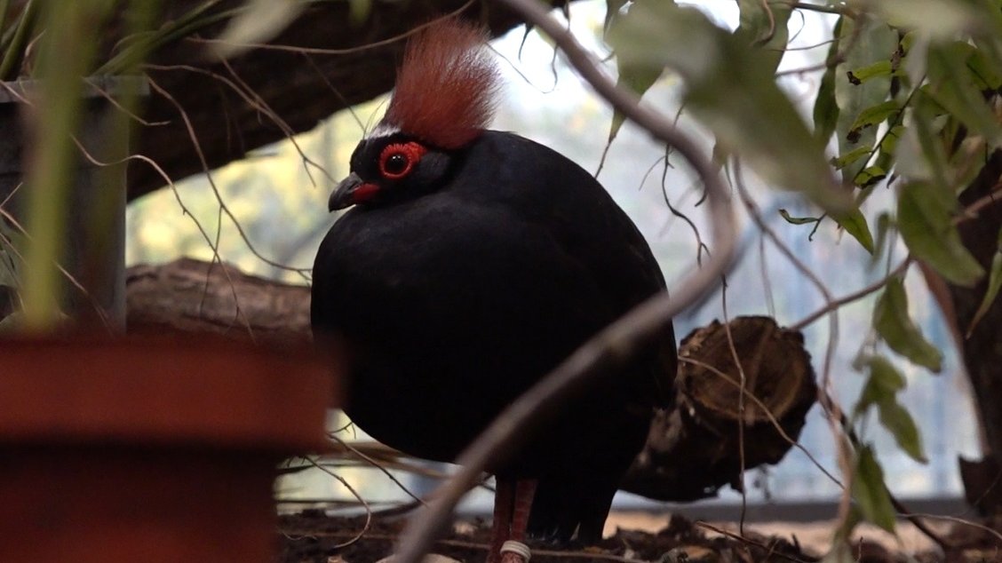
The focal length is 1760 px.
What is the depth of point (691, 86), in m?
0.401
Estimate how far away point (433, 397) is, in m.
0.688
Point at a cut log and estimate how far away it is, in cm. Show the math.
Position in the image: (672, 439)
Edge pixels: (126, 289), (803, 424)
Apparent span = √((803 - 126)² + (424 - 289)²) = 690 px
Actual span ≈ 36.0 cm
Depth = focal length · actual span / apparent span = 1760 · 36.0 / 690 = 91.8 cm
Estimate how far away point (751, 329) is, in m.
0.883
